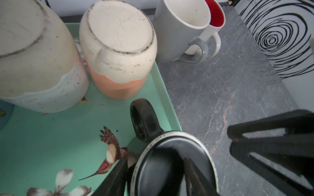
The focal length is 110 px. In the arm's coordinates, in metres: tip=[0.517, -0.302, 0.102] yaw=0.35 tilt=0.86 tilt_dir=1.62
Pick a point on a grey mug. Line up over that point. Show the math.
Grey mug: at (180, 28)
Going straight down, the gripper lands at: (155, 161)
Gap right in the image ≈ 0.033 m
Gap up in the image ≈ 0.151 m
Image right, in the arm's axes = (cos(yaw), sin(yaw)) = (cos(0.35), sin(0.35)) = (0.939, 0.343)
Image up, in the arm's axes = (-sin(yaw), cos(yaw)) = (-0.343, 0.939)
Move = gap right × image right + gap up × image up = 0.033 × (0.939, 0.343) + 0.151 × (-0.343, 0.939) = (-0.021, 0.153) m
New position = tip + move = (0.517, -0.302) + (-0.021, 0.153) = (0.496, -0.149) m
Distance to move = √((-0.021)² + 0.153²) = 0.154 m
Already lined up (within 0.02 m)? 0.154 ≥ 0.02, so no
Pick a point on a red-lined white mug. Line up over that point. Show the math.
Red-lined white mug: at (216, 15)
Going straight down, the gripper lands at: (155, 161)
Gap right in the image ≈ 0.140 m
Gap up in the image ≈ 0.252 m
Image right, in the arm's axes = (cos(yaw), sin(yaw)) = (cos(0.35), sin(0.35)) = (0.939, 0.343)
Image up, in the arm's axes = (-sin(yaw), cos(yaw)) = (-0.343, 0.939)
Move = gap right × image right + gap up × image up = 0.140 × (0.939, 0.343) + 0.252 × (-0.343, 0.939) = (0.045, 0.285) m
New position = tip + move = (0.517, -0.302) + (0.045, 0.285) = (0.562, -0.017) m
Distance to move = √(0.045² + 0.285²) = 0.289 m
Already lined up (within 0.02 m)? 0.289 ≥ 0.02, so no
